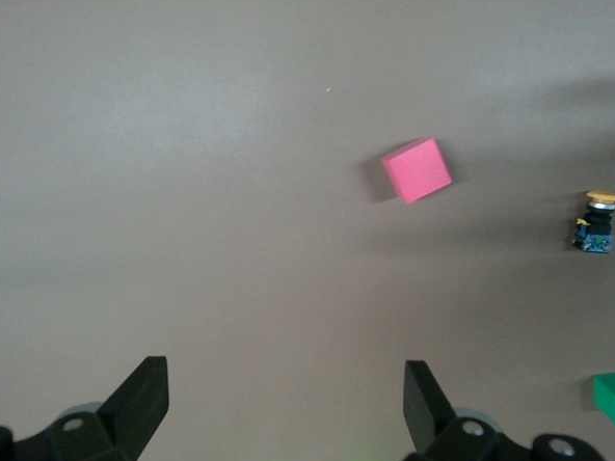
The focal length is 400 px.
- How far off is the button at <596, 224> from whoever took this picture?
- The button at <596, 224> has a depth from the camera of 52.0cm.
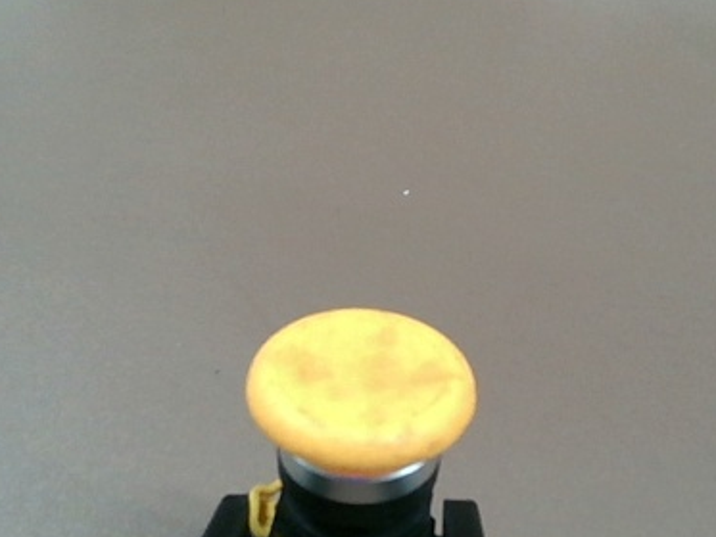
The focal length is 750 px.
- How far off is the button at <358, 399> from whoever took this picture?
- The button at <358, 399> has a depth from the camera of 12.0cm.
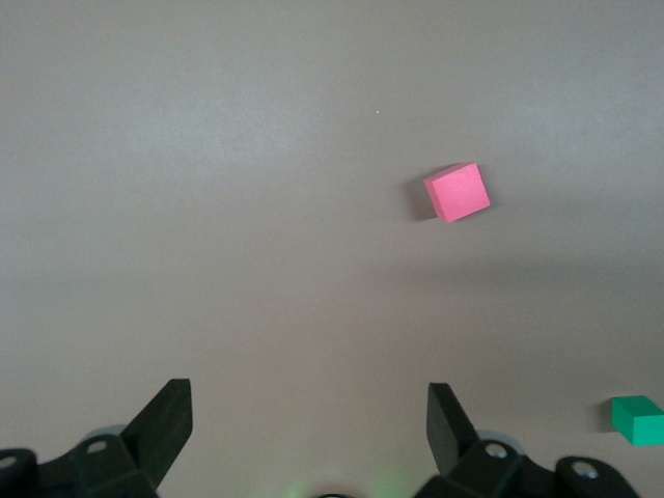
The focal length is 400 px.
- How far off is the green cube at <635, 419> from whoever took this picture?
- The green cube at <635, 419> has a depth from the camera of 58.7cm.
